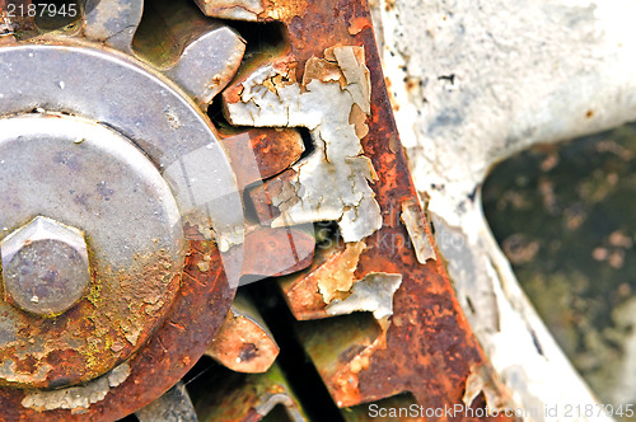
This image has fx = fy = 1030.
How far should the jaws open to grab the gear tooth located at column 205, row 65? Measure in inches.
I'd put it at 0.8 in.
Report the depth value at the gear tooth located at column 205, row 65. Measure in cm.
Roughly 37.5 cm from the viewpoint.
